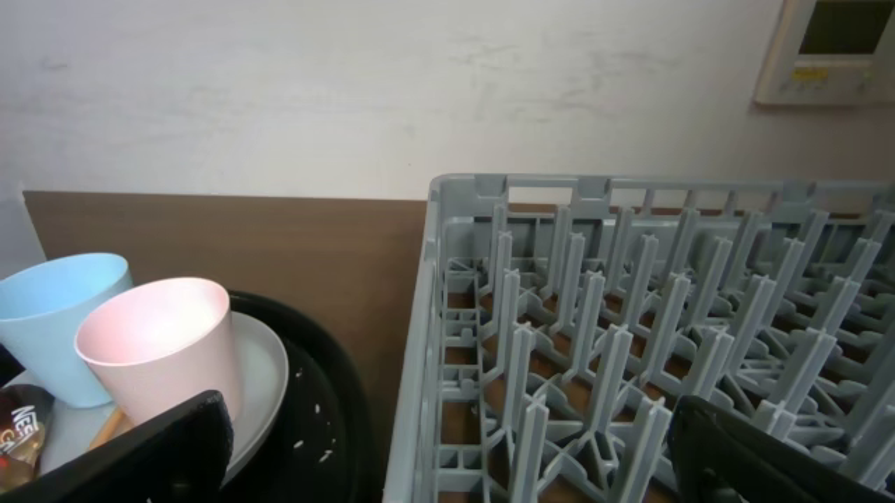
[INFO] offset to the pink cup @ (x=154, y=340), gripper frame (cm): 18.2 to the left / 9.7 down / 16.0 forward
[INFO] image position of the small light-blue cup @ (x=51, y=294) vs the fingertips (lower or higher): higher
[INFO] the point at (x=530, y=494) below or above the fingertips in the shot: below
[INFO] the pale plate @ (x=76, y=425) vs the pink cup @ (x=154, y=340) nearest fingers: pink cup
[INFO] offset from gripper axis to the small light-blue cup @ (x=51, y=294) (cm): 26.5 to the left / 8.1 down
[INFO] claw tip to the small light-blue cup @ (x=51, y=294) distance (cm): 33.6
